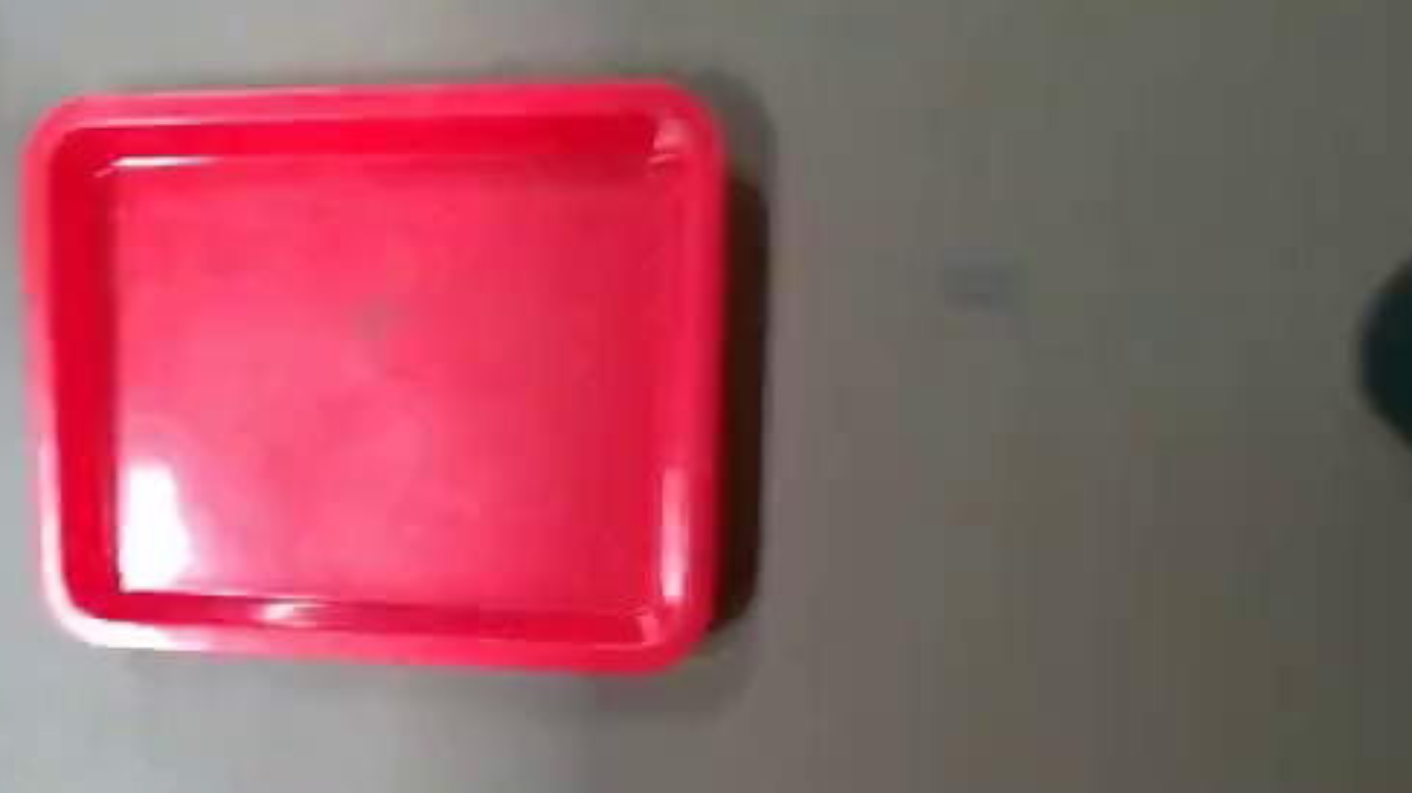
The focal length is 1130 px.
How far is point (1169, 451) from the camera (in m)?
0.503
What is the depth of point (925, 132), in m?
0.502
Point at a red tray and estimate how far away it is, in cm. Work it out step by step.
Location: (384, 364)
Edge pixels: (33, 376), (762, 376)
Size in pixels = 762 − 33 = 729 px
True size ≈ 35.3 cm
Depth = focal length × true size ÷ size in pixels = 1130 × 35.3 ÷ 729 = 54.7 cm
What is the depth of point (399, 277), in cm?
54.2
